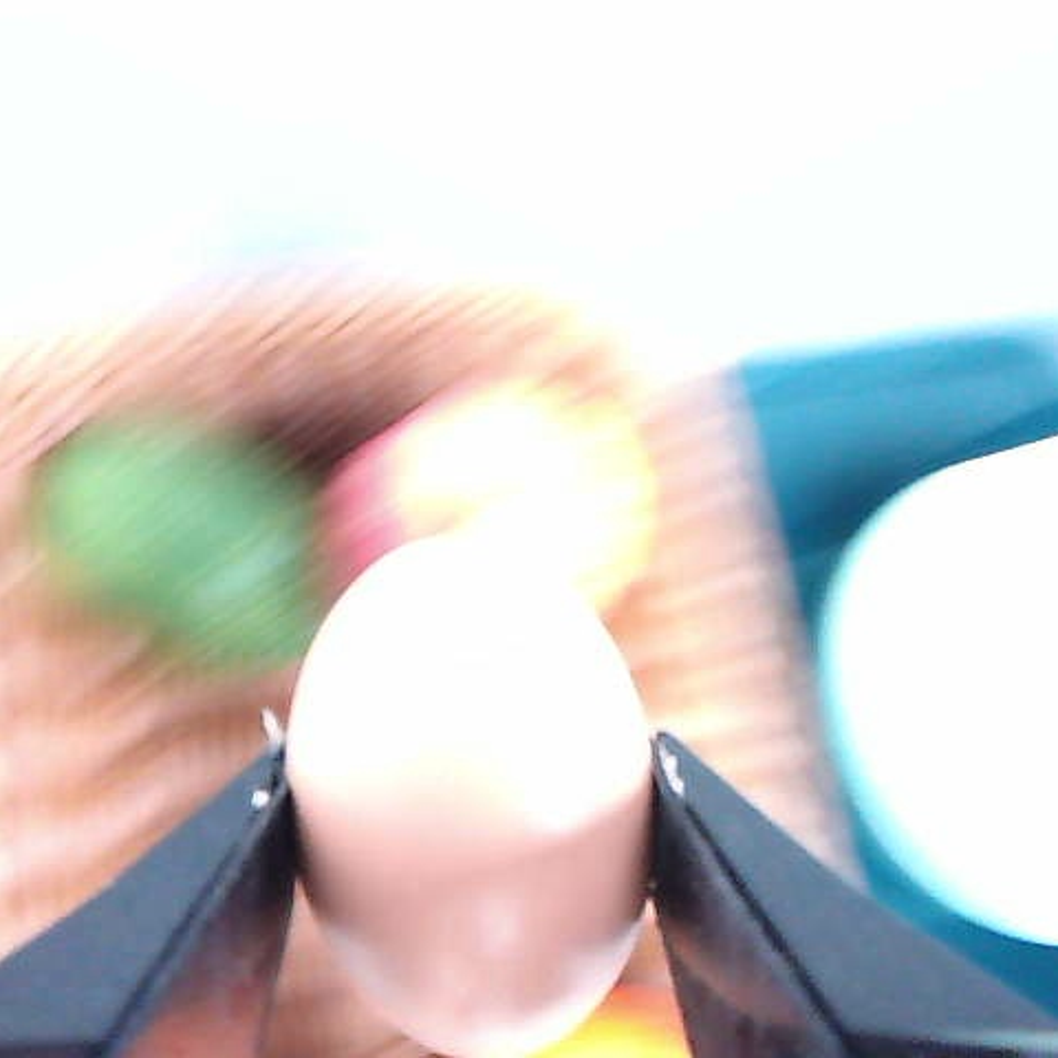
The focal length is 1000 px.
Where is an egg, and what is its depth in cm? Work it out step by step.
Pixel: (470, 737)
Edge pixels: (294, 796), (649, 796)
Size in the image = 649 - 294 = 355 px
Physical size: about 3.9 cm
Depth = focal length * physical size / size in the image = 1000 * 3.9 / 355 = 11.0 cm
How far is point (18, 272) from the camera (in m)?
0.329
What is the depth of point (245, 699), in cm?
29.1
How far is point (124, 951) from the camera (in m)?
0.080
